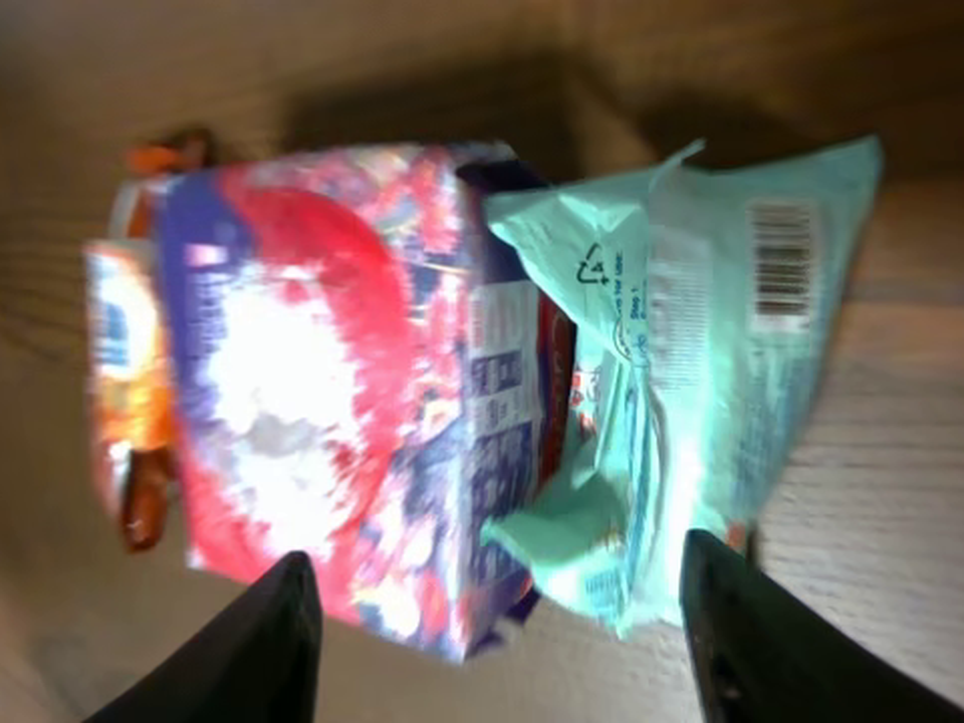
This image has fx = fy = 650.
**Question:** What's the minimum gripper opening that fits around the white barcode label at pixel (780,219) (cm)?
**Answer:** 1.2

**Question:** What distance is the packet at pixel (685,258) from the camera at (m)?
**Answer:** 0.128

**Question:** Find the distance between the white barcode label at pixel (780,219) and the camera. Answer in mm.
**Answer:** 131

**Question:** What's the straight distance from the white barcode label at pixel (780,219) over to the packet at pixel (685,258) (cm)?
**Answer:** 2.2

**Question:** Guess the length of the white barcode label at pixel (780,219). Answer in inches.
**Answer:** 1.1

